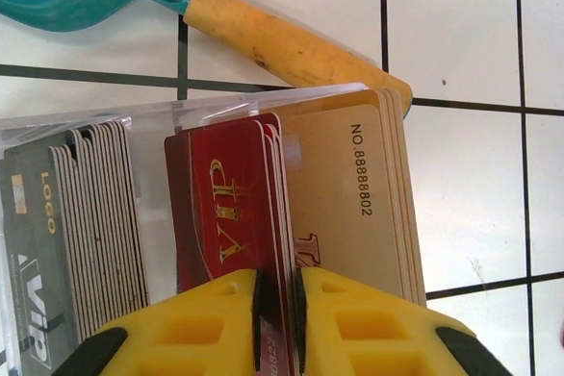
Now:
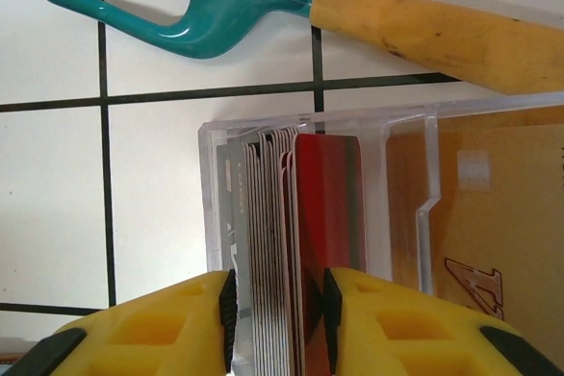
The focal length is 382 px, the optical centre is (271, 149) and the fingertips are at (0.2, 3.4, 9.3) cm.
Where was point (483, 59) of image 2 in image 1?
[330, 78]
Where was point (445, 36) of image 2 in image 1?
[305, 54]
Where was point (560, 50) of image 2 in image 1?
[378, 80]
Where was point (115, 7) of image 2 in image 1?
out of view
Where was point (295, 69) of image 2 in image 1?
[159, 64]
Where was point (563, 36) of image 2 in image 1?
[378, 70]
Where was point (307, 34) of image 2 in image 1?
[174, 31]
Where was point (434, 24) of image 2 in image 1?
[297, 43]
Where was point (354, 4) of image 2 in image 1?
[232, 10]
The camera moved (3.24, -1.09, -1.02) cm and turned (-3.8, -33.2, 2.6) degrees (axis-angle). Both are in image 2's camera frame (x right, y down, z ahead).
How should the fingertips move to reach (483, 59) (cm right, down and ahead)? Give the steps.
In image 1: (330, 78)
Lens distortion: small
Corrected for the turn = (330, 78) rotated by (3.8, 33.2, -2.6) degrees = (613, 13)
Disparity in x = 613 - 483 = 130 px
Pixels from centre = 613 - 271 = 342 px
Depth = (focal length · move right - pixels from centre · move ahead) / disparity = (382 · 3.24 - 342 · (-1.02)) / 130 = (1237.68 - (-348.84)) / 130 = 1586.52 / 130 = 12.2 cm
Right of the camera = (x - centre x) · depth / focal length = (483 - 271) · 12.2 / 382 = 6.8 cm
Down from the camera = (y - centre y) · depth / focal length = (59 - 149) · 12.2 / 382 = -2.9 cm
From the fingertips = (right, down, depth) - fingertips = (6.8, -2.9, 12.2) - (0.2, 3.4, 9.3) = (6.6, -6.3, 2.9) cm
Between the fingers? no
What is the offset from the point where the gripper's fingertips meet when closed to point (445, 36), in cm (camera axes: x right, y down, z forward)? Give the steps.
In image 1: (305, 54)
Lens distortion: small
Corrected for the turn = (305, 54) rotated by (3.8, 33.2, -2.6) degrees = (570, -12)
Disparity in x = 570 - 445 = 125 px
Pixels from centre = 570 - 271 = 299 px
Depth = (focal length · move right - pixels from centre · move ahead) / disparity = (382 · 3.24 - 299 · (-1.02)) / 125 = (1237.68 - (-304.98)) / 125 = 1542.66 / 125 = 12.3 cm
Right of the camera = (x - centre x) · depth / focal length = (445 - 271) · 12.3 / 382 = 5.6 cm
Down from the camera = (y - centre y) · depth / focal length = (36 - 149) · 12.3 / 382 = -3.6 cm
From the fingertips = (right, down, depth) - fingertips = (5.6, -3.6, 12.3) - (0.2, 3.4, 9.3) = (5.4, -7.0, 3.0) cm
Between the fingers? no
